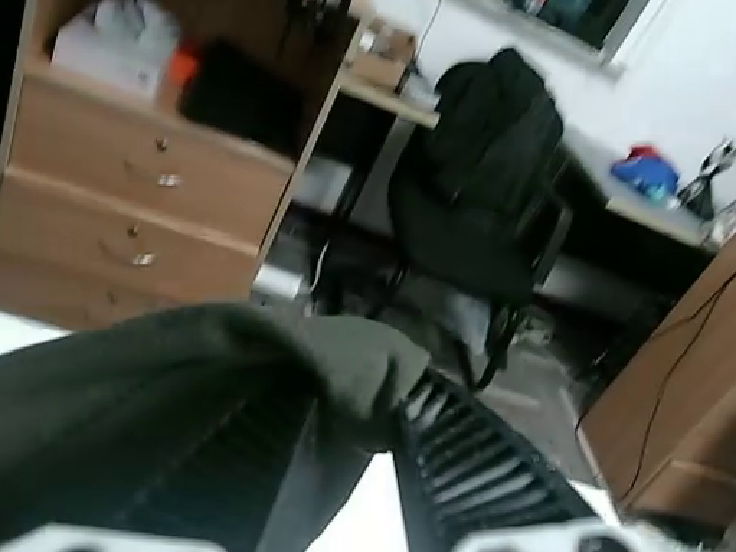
Prompt: How much is the distance from point (640, 15) to point (418, 124)? Use m.
Response: 1.06

Prompt: Is point (316, 95) nearer to the camera than point (327, 169), or the other way round?
Response: point (316, 95)

Prompt: Is point (614, 290) farther from the camera than point (418, 124), or is it the other way around?
Response: point (614, 290)

Prompt: How long would a straight line from point (713, 391) to point (316, 95) be? Use m.
Response: 1.22

